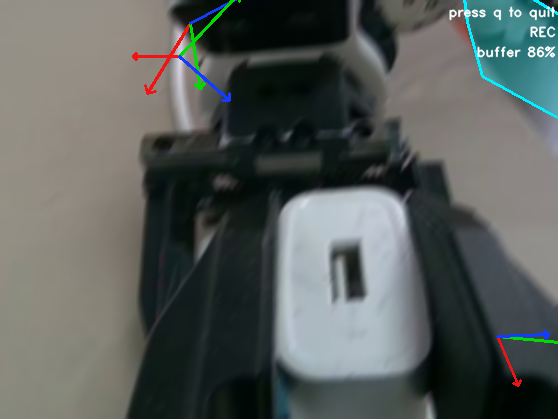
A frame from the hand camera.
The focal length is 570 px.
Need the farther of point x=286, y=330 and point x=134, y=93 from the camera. point x=134, y=93
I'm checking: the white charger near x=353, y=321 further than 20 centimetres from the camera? No
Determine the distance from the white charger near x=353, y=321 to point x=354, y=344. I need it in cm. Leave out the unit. 0.4
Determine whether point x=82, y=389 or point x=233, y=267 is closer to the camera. point x=233, y=267
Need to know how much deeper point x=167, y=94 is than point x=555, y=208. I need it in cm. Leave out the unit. 8.5
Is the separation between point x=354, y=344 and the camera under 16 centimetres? Yes
